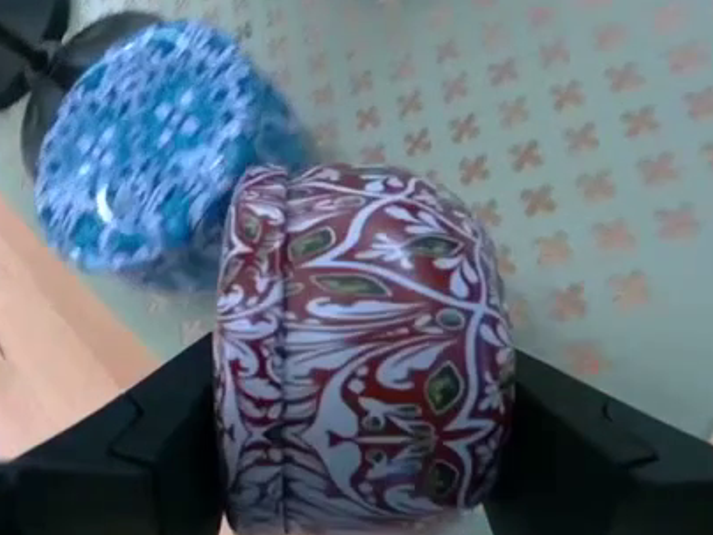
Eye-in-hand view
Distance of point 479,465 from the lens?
75 mm
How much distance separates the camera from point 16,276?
374 mm
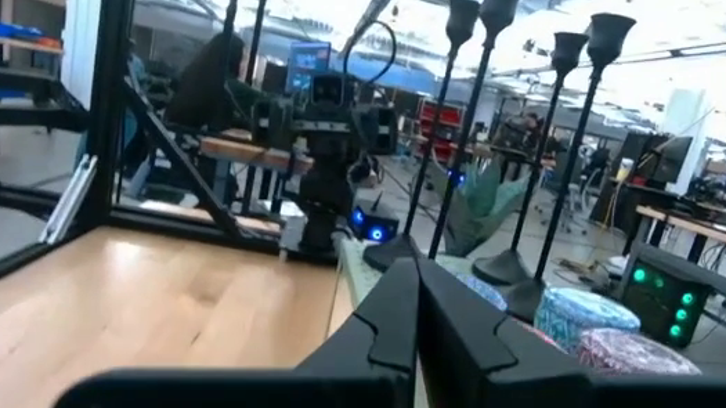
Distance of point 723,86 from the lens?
4005 mm
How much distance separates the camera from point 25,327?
430 mm
